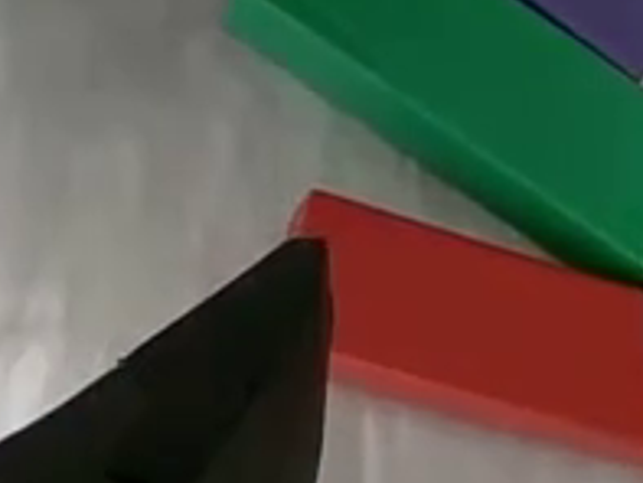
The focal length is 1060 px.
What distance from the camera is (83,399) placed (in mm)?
75

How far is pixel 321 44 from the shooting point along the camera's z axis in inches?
6.49

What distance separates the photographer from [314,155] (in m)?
0.178

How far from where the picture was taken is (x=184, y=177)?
17.2 centimetres

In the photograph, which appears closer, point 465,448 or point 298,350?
point 298,350

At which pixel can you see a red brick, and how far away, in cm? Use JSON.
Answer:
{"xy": [471, 331], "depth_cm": 15.3}

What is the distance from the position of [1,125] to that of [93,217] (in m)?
0.021

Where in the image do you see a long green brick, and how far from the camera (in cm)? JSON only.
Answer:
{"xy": [484, 106], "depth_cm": 16.6}

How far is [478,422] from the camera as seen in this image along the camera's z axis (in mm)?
171

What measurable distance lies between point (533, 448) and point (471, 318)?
0.030m

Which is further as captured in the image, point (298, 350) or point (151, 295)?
point (151, 295)

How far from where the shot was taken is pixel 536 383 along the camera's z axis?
153 mm

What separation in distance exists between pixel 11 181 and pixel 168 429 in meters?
0.105

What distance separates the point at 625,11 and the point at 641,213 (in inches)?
1.48

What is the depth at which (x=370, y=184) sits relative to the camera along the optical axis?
178mm

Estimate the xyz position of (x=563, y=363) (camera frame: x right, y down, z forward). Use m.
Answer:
(0.035, 0.017, 0.154)

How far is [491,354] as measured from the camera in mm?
153

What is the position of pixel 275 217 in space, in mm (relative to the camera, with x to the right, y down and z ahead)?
(-7, -4, 173)
